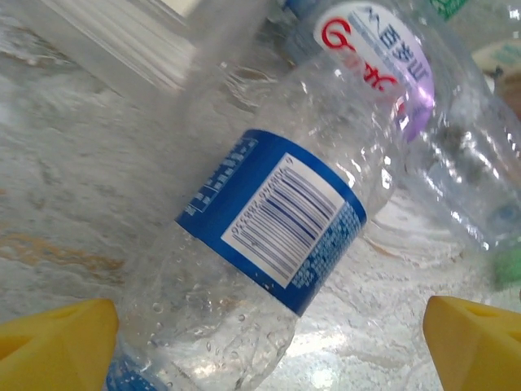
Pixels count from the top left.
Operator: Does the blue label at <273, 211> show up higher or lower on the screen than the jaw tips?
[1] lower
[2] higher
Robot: [2] higher
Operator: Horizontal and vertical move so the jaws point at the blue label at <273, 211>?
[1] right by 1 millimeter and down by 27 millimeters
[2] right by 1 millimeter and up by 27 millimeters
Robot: [2] right by 1 millimeter and up by 27 millimeters
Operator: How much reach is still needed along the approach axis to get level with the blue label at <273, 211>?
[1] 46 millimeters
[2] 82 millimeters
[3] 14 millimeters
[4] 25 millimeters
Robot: [3] 14 millimeters
